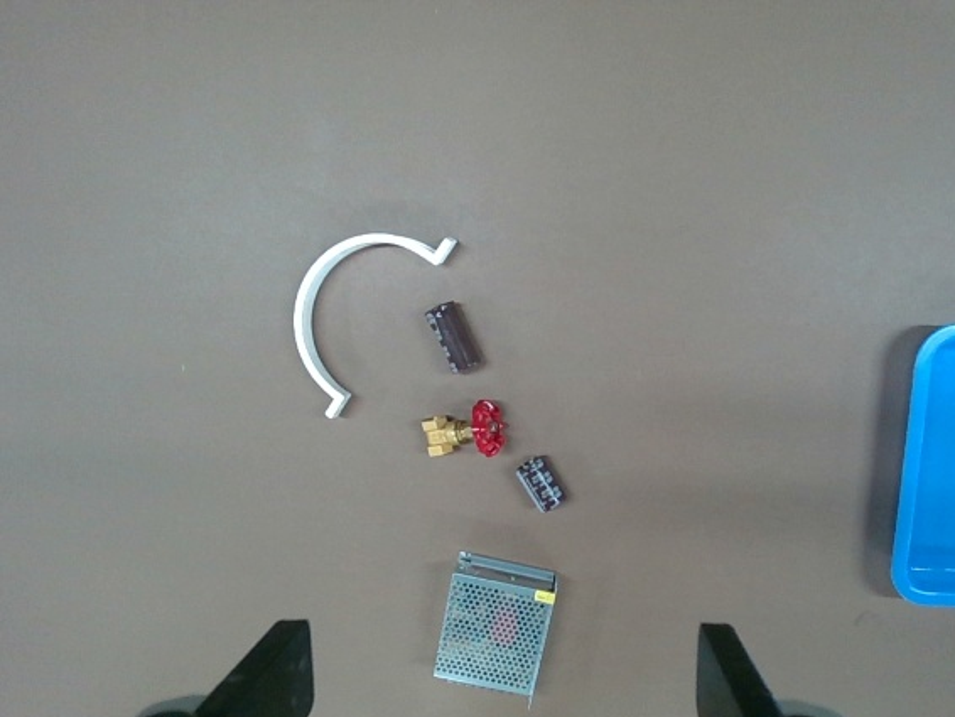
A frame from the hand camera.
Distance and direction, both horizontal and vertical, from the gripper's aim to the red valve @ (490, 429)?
left 4.0 cm, up 1.0 cm

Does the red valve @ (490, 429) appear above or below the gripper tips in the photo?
above

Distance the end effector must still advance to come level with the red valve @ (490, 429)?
42.1 cm

